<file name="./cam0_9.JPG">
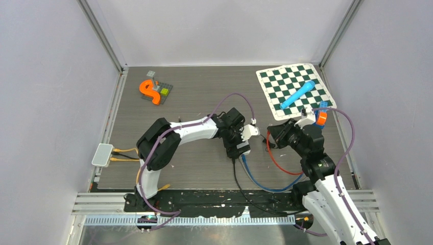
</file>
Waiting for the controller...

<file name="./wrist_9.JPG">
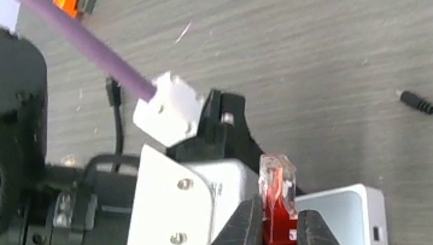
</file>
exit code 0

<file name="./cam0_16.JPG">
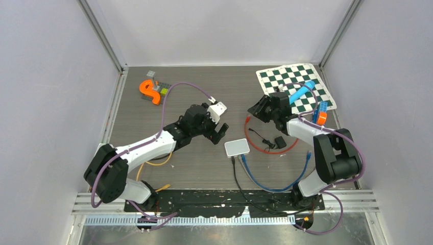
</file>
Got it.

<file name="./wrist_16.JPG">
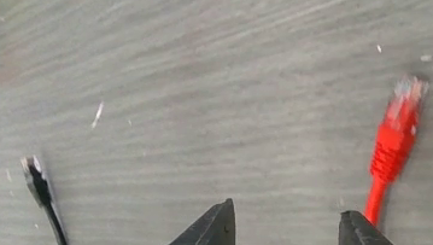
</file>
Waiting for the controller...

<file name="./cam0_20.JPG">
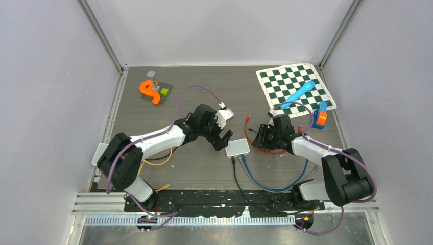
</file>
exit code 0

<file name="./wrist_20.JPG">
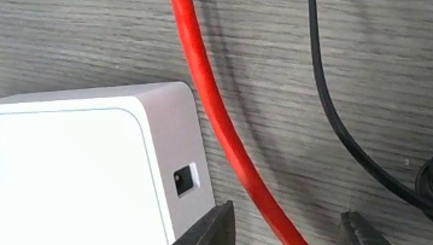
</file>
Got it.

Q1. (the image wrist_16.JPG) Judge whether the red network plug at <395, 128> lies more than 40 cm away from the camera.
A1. No.

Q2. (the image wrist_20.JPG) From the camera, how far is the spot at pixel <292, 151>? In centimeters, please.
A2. ~15.1 cm.

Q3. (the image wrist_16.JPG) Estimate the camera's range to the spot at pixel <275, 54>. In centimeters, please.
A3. ~25.6 cm.

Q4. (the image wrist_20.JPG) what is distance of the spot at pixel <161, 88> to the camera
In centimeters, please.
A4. ~16.1 cm.

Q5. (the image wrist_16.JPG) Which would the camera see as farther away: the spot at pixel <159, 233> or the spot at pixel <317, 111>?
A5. The spot at pixel <159, 233>.

